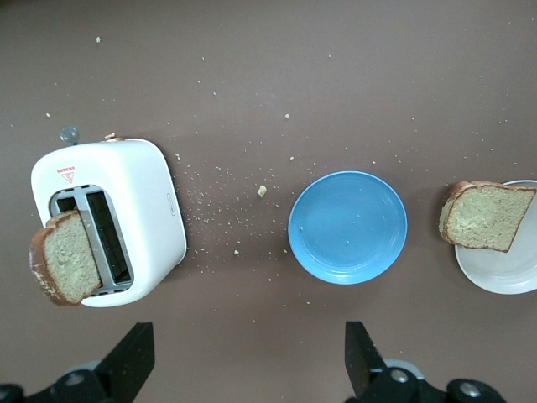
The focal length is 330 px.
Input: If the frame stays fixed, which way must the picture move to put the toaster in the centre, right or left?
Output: right
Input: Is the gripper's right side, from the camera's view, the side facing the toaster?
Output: no
